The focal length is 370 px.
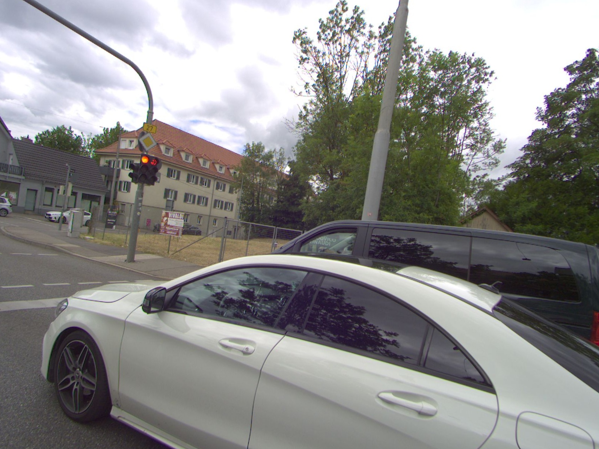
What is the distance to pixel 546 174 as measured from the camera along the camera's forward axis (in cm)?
2220

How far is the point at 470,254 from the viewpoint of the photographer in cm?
395

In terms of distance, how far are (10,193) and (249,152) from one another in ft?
80.0

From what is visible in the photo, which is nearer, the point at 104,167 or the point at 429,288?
the point at 429,288

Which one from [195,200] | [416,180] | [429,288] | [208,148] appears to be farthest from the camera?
[208,148]

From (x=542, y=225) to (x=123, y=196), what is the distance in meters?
46.6

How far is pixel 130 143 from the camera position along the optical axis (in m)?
50.2

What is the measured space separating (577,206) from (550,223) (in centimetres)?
182

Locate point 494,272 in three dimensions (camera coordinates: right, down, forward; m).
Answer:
(2.00, 0.48, 3.93)

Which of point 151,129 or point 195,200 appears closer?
point 151,129

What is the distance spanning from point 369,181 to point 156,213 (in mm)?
44634

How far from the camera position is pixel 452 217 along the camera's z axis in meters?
12.9

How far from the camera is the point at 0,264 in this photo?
26.6 ft

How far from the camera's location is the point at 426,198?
12.0m

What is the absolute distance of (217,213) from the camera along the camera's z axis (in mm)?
61381

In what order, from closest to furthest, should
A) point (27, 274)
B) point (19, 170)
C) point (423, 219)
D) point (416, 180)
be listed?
1. point (27, 274)
2. point (423, 219)
3. point (416, 180)
4. point (19, 170)

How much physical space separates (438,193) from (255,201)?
3247 cm

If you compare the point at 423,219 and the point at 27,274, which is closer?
the point at 27,274

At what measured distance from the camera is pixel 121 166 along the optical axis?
49.6 metres

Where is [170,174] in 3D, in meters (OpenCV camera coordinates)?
(-18.22, -6.84, 51.60)

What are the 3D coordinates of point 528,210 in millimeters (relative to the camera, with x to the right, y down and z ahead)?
(12301, -715, 20704)

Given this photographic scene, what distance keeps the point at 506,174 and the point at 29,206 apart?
41678mm

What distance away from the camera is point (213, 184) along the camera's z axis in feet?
196
